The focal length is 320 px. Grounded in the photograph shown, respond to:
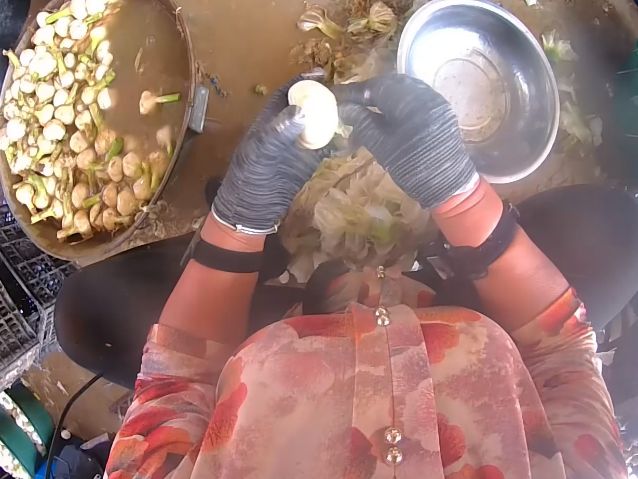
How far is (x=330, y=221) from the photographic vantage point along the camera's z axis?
0.517 m

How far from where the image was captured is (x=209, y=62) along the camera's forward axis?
59.9cm

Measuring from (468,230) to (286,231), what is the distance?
1.471ft

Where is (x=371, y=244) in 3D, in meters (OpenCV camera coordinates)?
(0.086, 0.009, 0.520)

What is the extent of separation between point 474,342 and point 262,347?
0.521ft

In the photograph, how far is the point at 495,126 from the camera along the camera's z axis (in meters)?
0.581

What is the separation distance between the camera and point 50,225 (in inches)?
22.62

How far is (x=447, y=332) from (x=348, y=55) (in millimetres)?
565

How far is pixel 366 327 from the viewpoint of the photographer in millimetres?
229

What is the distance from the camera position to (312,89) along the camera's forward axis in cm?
24.6

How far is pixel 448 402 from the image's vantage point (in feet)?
0.558

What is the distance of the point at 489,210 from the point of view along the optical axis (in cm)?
24.7

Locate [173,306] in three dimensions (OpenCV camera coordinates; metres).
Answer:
(-0.142, 0.068, 0.287)

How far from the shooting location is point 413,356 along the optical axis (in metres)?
0.199

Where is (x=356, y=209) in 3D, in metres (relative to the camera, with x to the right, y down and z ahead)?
(0.060, -0.048, 0.512)
